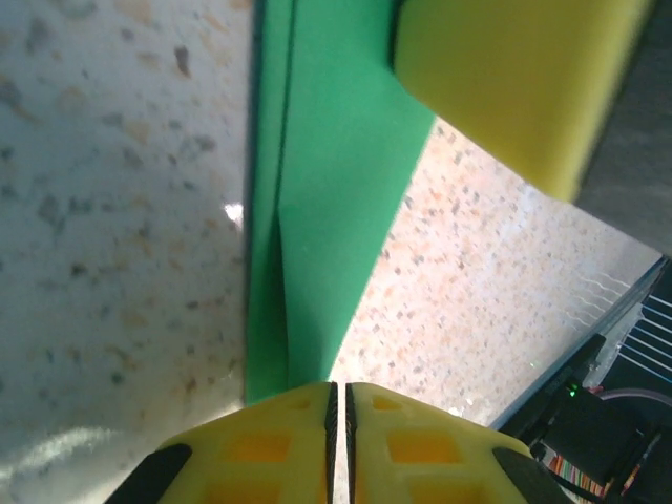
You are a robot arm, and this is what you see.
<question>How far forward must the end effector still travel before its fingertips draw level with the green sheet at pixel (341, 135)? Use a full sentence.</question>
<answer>The green sheet at pixel (341, 135) lies ahead of the gripper tips, along the gripper axis, by 0.011 m.</answer>
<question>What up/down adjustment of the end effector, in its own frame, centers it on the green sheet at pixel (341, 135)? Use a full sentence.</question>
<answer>The TCP, moving up or down in gripper coordinates to center on the green sheet at pixel (341, 135), needs to go 0.057 m up.</answer>
